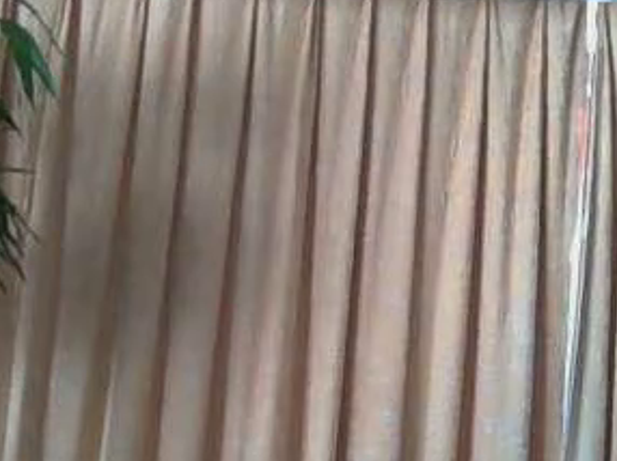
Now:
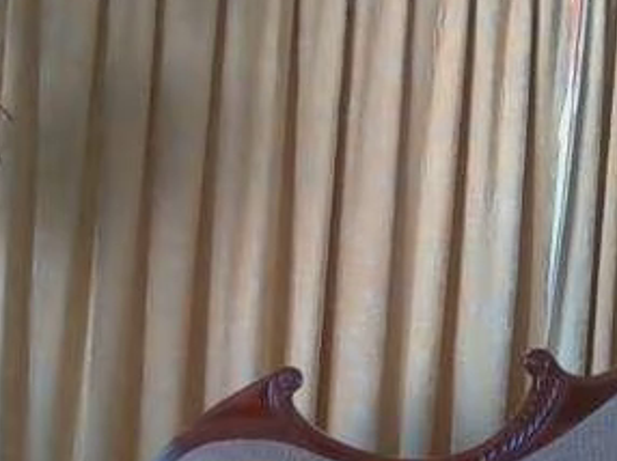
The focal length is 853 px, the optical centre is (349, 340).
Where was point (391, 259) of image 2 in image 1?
[406, 379]
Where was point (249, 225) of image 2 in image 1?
[265, 344]
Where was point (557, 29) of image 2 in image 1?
[565, 158]
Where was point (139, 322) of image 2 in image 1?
[153, 439]
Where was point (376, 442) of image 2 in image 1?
out of view
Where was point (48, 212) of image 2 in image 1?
[68, 330]
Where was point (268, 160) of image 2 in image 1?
[285, 282]
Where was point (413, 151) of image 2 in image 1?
[427, 274]
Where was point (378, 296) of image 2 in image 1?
[393, 416]
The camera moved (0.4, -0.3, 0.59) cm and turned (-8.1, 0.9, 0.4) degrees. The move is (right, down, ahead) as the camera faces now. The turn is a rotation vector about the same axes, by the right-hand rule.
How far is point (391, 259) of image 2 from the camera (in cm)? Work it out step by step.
Same point in image 1: (406, 379)
Lens distortion: small
Corrected for the turn = (406, 379) rotated by (8.1, -0.9, -0.4) degrees = (393, 258)
Disparity in x = 393 - 391 = 2 px, too small to triangulate
Depth ≈ 239.9 cm
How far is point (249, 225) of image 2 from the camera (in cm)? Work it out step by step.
Same point in image 1: (265, 344)
Lens distortion: small
Corrected for the turn = (265, 344) rotated by (8.1, -0.9, -0.4) degrees = (250, 223)
Disparity in y = 223 - 225 = -2 px, too small to triangulate
Depth ≈ 240.2 cm
